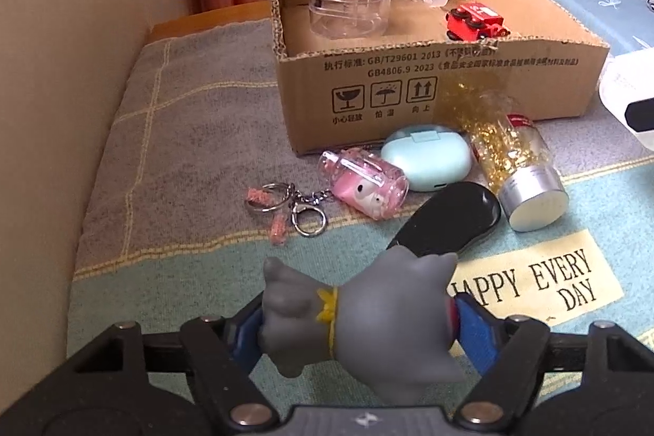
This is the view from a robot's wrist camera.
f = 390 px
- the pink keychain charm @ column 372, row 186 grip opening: 0.032 m
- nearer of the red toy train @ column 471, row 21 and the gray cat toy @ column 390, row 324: the gray cat toy
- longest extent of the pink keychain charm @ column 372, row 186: 0.055 m
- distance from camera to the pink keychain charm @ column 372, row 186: 0.220 m
